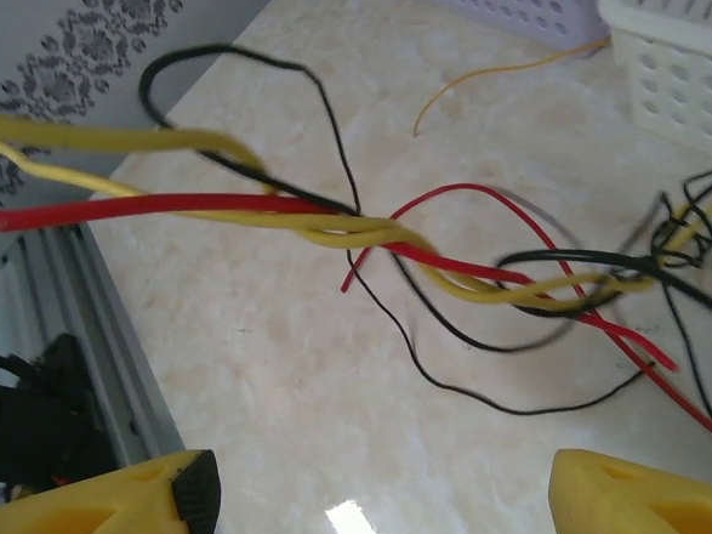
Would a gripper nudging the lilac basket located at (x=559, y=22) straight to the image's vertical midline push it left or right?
left
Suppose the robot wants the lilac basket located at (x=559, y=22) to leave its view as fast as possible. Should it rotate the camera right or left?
left
